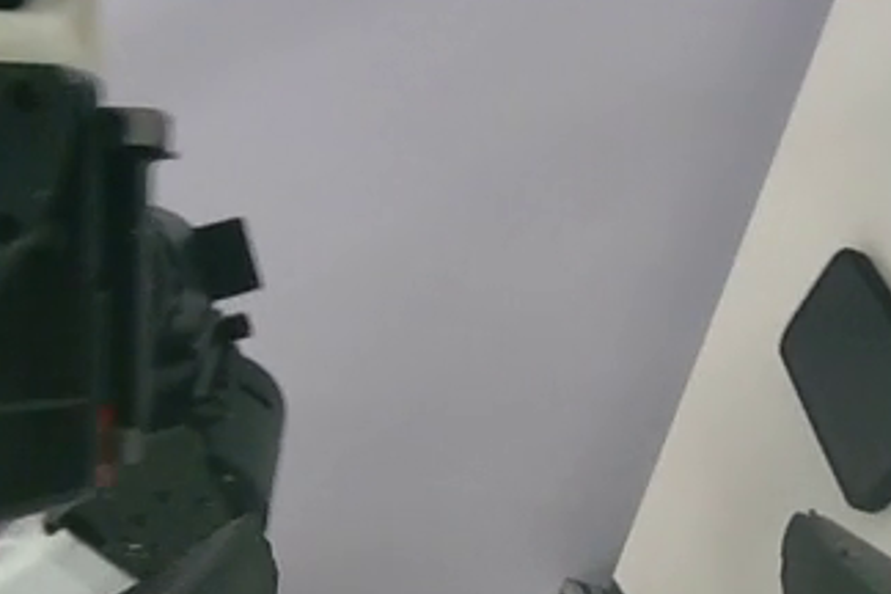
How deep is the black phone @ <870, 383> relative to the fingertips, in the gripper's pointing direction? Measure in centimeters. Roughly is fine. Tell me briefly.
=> 26 centimetres or so.
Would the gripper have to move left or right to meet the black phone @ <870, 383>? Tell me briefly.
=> Easy: right.
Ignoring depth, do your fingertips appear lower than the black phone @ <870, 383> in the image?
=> Yes.
